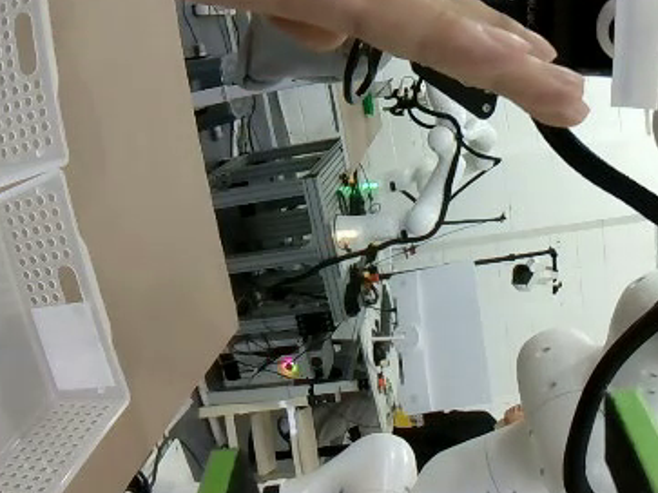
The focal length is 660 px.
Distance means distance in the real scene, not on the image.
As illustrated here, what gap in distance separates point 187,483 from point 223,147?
7.896 feet

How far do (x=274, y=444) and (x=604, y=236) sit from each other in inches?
94.53

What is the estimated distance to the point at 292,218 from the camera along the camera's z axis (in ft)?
9.169

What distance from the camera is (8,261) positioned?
525 millimetres

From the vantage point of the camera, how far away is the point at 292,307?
2975 mm

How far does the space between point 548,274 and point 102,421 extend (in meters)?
3.653

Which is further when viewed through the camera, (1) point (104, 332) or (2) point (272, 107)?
(2) point (272, 107)

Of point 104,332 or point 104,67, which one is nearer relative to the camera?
point 104,332

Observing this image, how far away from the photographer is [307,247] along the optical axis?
2.659m

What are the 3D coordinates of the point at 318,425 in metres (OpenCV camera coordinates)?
(-0.071, 0.965, 3.487)

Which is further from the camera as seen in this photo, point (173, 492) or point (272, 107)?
point (272, 107)

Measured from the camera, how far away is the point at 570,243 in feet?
13.059

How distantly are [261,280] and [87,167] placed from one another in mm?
2351

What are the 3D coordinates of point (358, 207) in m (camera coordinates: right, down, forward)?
(0.128, -0.174, 2.934)

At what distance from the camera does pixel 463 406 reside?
264.4 centimetres

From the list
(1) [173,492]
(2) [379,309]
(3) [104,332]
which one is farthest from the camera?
(2) [379,309]

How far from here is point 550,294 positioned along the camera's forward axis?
400.1cm

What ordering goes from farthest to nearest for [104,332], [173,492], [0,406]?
[173,492] > [104,332] > [0,406]

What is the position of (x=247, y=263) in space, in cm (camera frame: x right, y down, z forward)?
(-33.9, 7.1, 271.7)

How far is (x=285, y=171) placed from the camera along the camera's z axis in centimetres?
264.5

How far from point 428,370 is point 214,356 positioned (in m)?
1.825

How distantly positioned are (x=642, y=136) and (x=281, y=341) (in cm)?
257.3

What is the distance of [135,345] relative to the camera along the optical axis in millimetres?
729
